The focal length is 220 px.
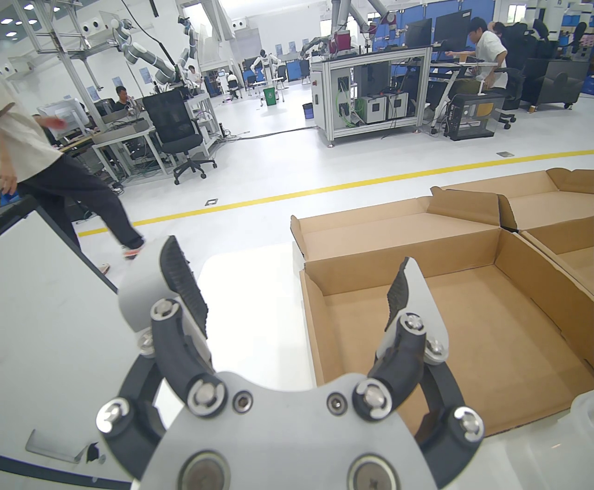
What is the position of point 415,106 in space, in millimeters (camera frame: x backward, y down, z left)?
(-2812, -1853, -1662)

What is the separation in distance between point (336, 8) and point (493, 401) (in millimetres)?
3782

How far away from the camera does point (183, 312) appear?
0.084 metres

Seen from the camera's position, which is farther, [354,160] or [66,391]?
[354,160]

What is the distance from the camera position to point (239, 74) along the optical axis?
5654mm

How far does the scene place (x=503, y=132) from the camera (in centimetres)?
242.3

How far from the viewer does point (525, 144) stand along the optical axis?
2.162m

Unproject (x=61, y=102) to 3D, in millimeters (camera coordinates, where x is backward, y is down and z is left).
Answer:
(-2752, -2007, 3128)

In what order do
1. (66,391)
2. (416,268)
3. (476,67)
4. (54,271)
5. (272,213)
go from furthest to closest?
1. (476,67)
2. (272,213)
3. (54,271)
4. (66,391)
5. (416,268)

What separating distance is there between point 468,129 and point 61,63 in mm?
6194

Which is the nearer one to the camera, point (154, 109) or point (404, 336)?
point (404, 336)

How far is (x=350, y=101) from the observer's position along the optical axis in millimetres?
2718

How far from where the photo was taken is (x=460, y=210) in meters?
0.412

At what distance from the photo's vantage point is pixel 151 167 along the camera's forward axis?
355.7cm

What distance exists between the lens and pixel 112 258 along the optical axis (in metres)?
1.863

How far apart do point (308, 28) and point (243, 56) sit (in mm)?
1793

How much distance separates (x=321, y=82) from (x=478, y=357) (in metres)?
3.143

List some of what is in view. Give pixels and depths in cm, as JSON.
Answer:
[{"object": "metal rack", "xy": [371, 93], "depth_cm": 277.3}, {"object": "black office chair", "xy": [178, 130], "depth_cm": 275.7}, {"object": "green bin", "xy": [269, 96], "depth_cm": 535.3}]
